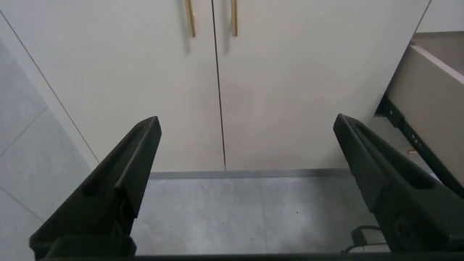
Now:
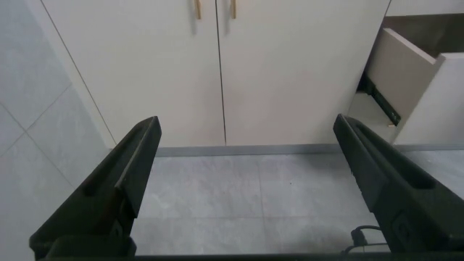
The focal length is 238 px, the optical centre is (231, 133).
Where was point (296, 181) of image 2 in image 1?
[303, 210]
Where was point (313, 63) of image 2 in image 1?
[327, 84]
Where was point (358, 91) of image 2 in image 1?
[377, 114]
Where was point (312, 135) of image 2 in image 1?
[322, 160]
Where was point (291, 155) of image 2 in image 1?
[298, 178]
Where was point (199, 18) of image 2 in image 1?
[193, 36]
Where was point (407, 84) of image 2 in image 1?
[444, 116]
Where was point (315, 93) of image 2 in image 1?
[328, 117]
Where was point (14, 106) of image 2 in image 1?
out of view
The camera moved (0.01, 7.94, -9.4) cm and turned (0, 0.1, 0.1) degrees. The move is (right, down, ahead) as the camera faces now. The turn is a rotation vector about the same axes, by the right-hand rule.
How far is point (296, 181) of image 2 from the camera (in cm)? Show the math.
In image 1: (303, 210)
Lens distortion: small
Without the rotation = (303, 210) rotated by (0, -0.1, -0.1) degrees = (303, 210)
Parallax in y = 210 - 181 = 29 px
Pixels from centre = 210 - 133 = 77 px
Depth = (focal length * move down - pixels from centre * move ahead) / parallax = (238 * 7.94 - 77 * (-9.4)) / 29 = (1889.72 - (-723.8)) / 29 = 2613.52 / 29 = 90.1 cm
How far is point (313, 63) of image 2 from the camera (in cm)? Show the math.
In image 1: (327, 84)
Lens distortion: small
Without the rotation = (327, 84) rotated by (0, -0.1, -0.1) degrees = (326, 84)
Parallax in y = 84 - 63 = 21 px
Pixels from centre = 84 - 133 = -49 px
Depth = (focal length * move down - pixels from centre * move ahead) / parallax = (238 * 7.94 - (-49) * (-9.4)) / 21 = (1889.72 - 460.6) / 21 = 1429.12 / 21 = 68.1 cm
